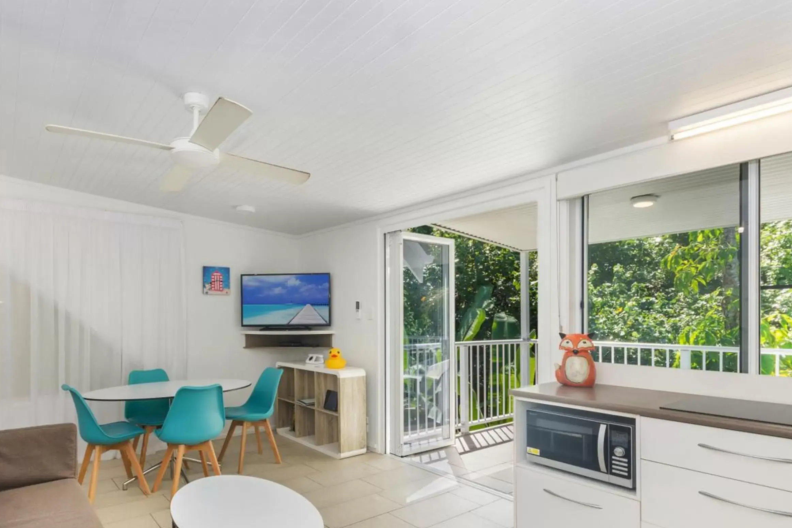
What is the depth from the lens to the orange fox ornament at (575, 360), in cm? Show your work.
Edge pixels: (575, 332), (575, 386)
Actual size across the view ≈ 31.0 cm
Size in the image = 386 − 332 = 54 px
Focal length ≈ 470 px
Depth = focal length × actual size ÷ size in the image = 470 × 31.0 ÷ 54 = 269.8 cm
